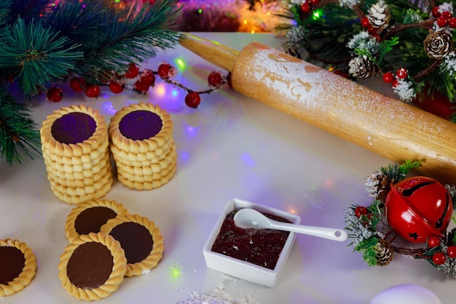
Tell me: the artificial garland at <138, 84> or the white square bowl at <244, 265>, which is nearer the camera?

the white square bowl

How wide is the round sandwich cookie at <92, 266>, for grasping purposes in inches? No need to be exact.

2 inches

Not the length, the width: how wide is the red bell ornament at <418, 209> in inches? No need to be exact.

2 inches

Quick one: depth of the white plastic spoon at <272, 224> in inches? No need to be exact.

27 inches

Let me know whether the white square bowl at <244, 265> exceeds 2 inches in width. (Y/N)

Y

What's the z-distance of the red bell ornament at <418, 209> from the camera in inches? No need to be exact.

26 inches

